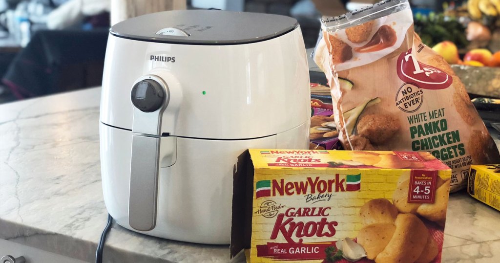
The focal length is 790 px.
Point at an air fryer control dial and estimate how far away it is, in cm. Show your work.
Pixel: (147, 96)
Edge pixels: (131, 93), (164, 98)
Span in pixels = sqrt((164 - 131)^2 + (98 - 93)^2) = 33 px
Real span: about 3.9 cm
Depth = focal length * real span / span in pixels = 790 * 3.9 / 33 = 93.4 cm
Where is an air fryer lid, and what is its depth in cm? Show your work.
Pixel: (205, 26)
Edge pixels: (110, 29), (296, 25)
Span in pixels = sqrt((296 - 110)^2 + (29 - 25)^2) = 186 px
Real span: about 23.5 cm
Depth = focal length * real span / span in pixels = 790 * 23.5 / 186 = 99.8 cm
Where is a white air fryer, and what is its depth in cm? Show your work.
Pixel: (196, 114)
Edge pixels: (124, 226), (260, 14)
Span in pixels = sqrt((260 - 124)^2 + (226 - 14)^2) = 252 px
Real span: about 30.5 cm
Depth = focal length * real span / span in pixels = 790 * 30.5 / 252 = 95.6 cm
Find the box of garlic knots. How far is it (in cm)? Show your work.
Pixel: (339, 206)
Edge pixels: (232, 206), (445, 206)
Span in pixels = 445 - 232 = 213 px
Real span: about 25.0 cm
Depth = focal length * real span / span in pixels = 790 * 25.0 / 213 = 92.7 cm
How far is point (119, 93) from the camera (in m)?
0.967
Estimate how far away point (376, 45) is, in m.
1.104
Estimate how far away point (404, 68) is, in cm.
111.0
